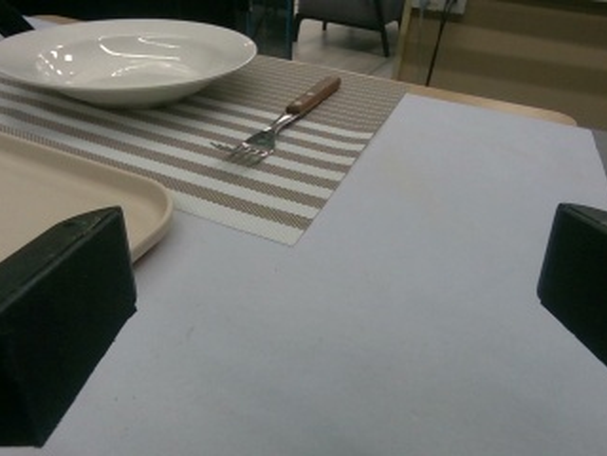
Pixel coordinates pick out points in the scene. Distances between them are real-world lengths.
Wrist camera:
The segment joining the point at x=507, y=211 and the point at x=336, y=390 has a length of 0.16 meters.
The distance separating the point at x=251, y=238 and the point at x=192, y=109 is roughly 0.18 meters.
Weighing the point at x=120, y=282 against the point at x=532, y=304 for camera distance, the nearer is the point at x=120, y=282.
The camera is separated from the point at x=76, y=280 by 0.06 meters.
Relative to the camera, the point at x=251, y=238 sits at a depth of 0.21 meters.
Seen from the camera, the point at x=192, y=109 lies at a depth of 0.35 meters.
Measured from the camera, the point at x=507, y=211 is 0.25 meters away.
